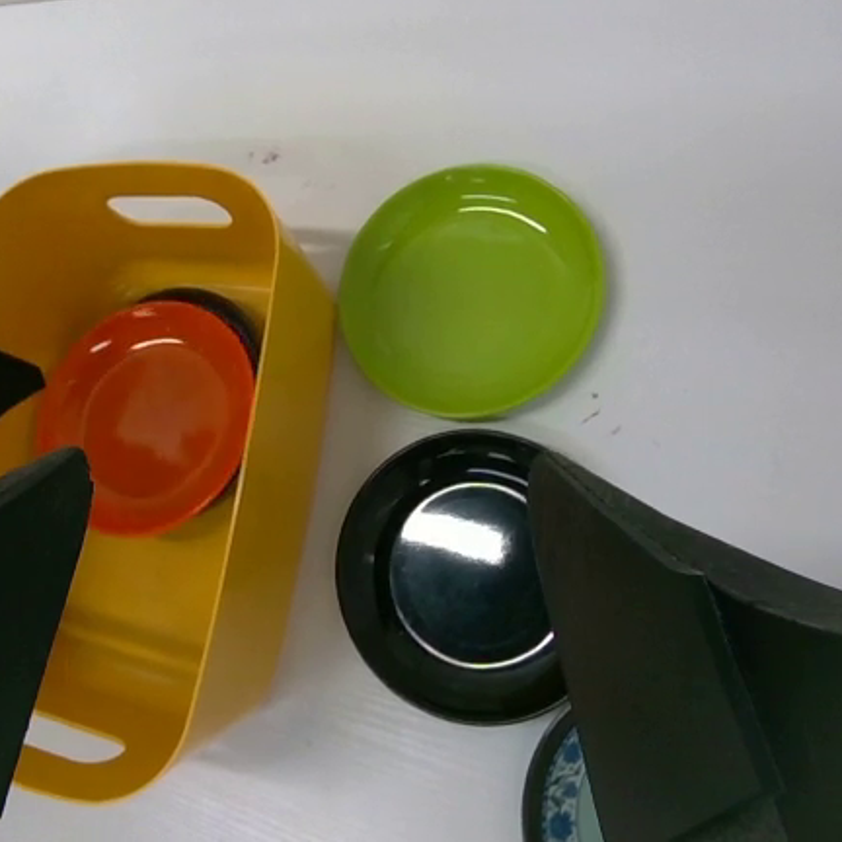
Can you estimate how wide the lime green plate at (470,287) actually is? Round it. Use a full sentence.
To fit around the lime green plate at (470,287), the fingers should spread 0.15 m.
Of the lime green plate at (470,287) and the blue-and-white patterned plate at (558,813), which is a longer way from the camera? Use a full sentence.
Of the two, the lime green plate at (470,287) and the blue-and-white patterned plate at (558,813), the farther is the lime green plate.
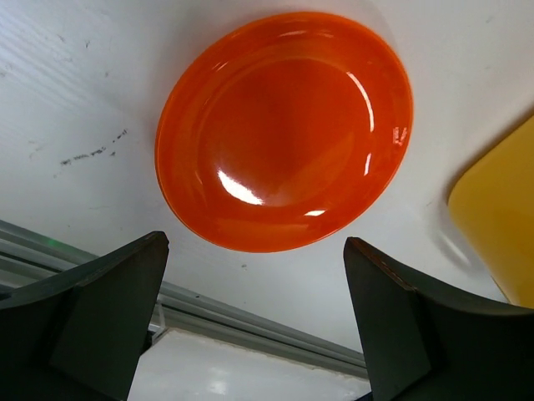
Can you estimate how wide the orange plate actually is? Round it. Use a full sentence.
To fit around the orange plate, the fingers should spread 0.15 m.
